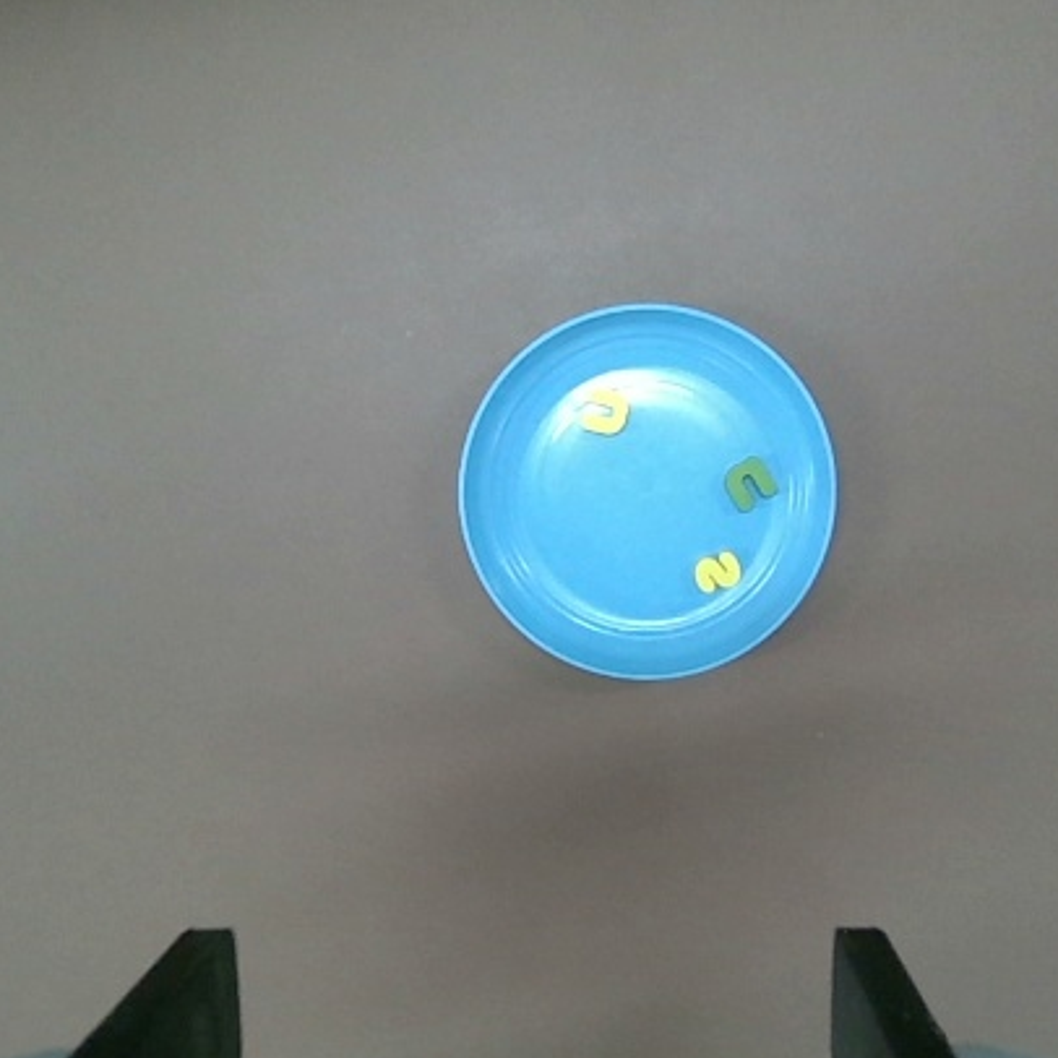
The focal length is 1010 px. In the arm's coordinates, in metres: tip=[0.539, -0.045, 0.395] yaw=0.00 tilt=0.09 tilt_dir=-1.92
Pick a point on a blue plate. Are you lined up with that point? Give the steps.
Blue plate: pixel (595, 561)
Going straight down, the gripper lands at: (605, 558)
Error right in the image: about -0.006 m
Error up in the image: about -0.001 m
Image right, in the arm's axes = (cos(yaw), sin(yaw)) = (cos(0.00), sin(0.00)) = (1.000, 0.000)
Image up, in the arm's axes = (-sin(yaw), cos(yaw)) = (0.000, 1.000)
Move = error right * image right + error up * image up = -0.006 * (1.000, 0.000) + (-0.001) * (0.000, 1.000) = (-0.006, -0.001) m
Goal = tip + move = (0.539, -0.045) + (-0.006, -0.001) = (0.533, -0.046) m
Length of the move = sqrt((-0.006)^2 + (-0.001)^2) = 0.006 m
Lined up (within 0.02 m)? 0.006 < 0.02, so yes
